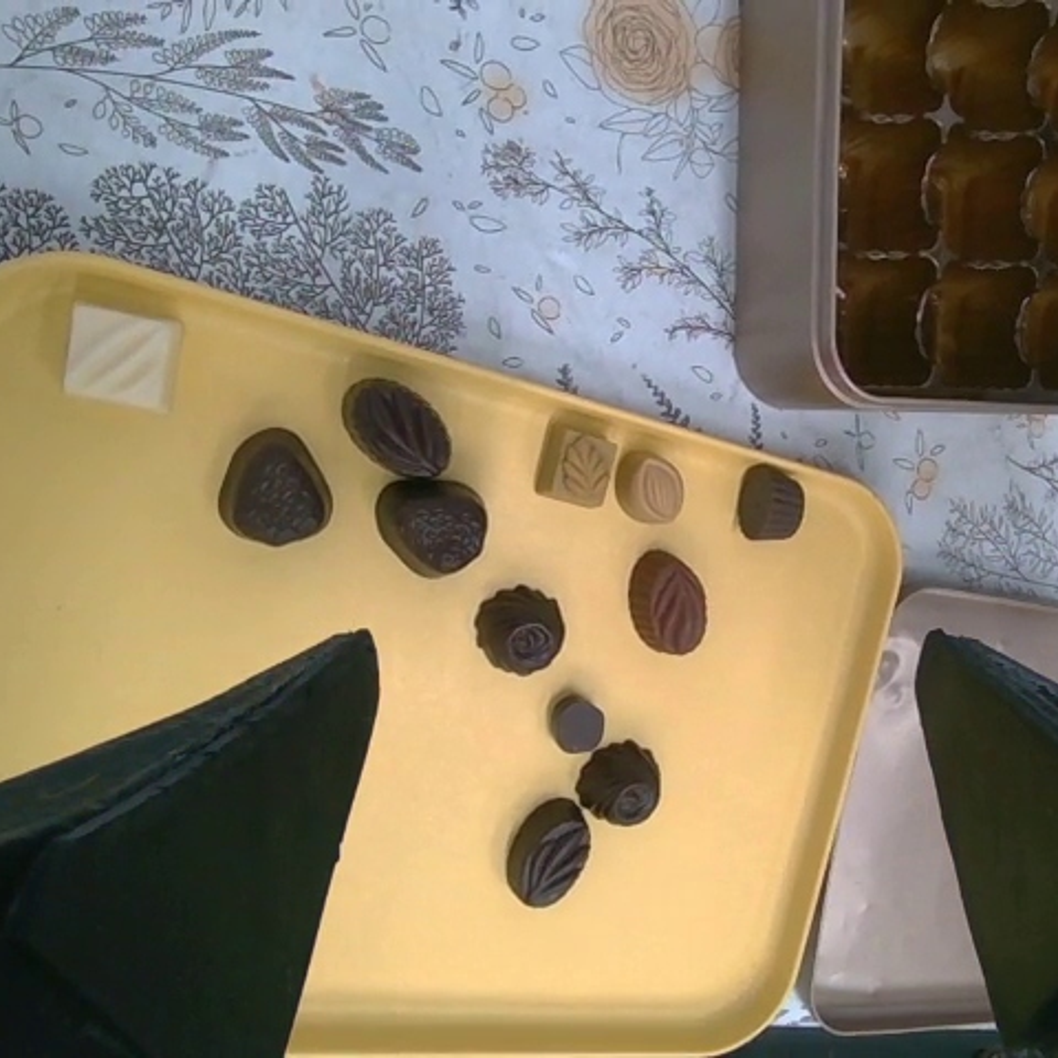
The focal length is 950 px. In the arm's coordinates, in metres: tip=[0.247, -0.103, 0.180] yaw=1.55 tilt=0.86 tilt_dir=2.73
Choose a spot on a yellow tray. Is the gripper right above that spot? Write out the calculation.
Yellow tray: pixel (73, 600)
Going straight down, the gripper lands at: (455, 554)
Offset right in the image ≈ -0.104 m
Offset up in the image ≈ -0.010 m
Image right, in the arm's axes = (cos(yaw), sin(yaw)) = (cos(1.55), sin(1.55)) = (0.021, 1.000)
Image up, in the arm's axes = (-sin(yaw), cos(yaw)) = (-1.000, 0.021)
Move = offset right × image right + offset up × image up = -0.104 × (0.021, 1.000) + (-0.010) × (-1.000, 0.021) = (0.008, -0.104) m
New position = tip + move = (0.247, -0.103) + (0.008, -0.104) = (0.255, -0.207) m
Distance to move = √(0.008² + (-0.104)²) = 0.104 m
Lined up (within 0.02 m)? 0.104 ≥ 0.02, so no
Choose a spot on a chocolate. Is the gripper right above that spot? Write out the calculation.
Chocolate: pixel (430, 512)
Going straight down, the gripper lands at: (455, 554)
Offset right in the image ≈ -0.006 m
Offset up in the image ≈ 0.013 m
Image right, in the arm's axes = (cos(yaw), sin(yaw)) = (cos(1.55), sin(1.55)) = (0.021, 1.000)
Image up, in the arm's axes = (-sin(yaw), cos(yaw)) = (-1.000, 0.021)
Move = offset right × image right + offset up × image up = -0.006 × (0.021, 1.000) + 0.013 × (-1.000, 0.021) = (-0.013, -0.006) m
New position = tip + move = (0.247, -0.103) + (-0.013, -0.006) = (0.234, -0.109) m
Distance to move = √((-0.013)² + (-0.006)²) = 0.014 m
Lined up (within 0.02 m)? 0.014 < 0.02, so yes
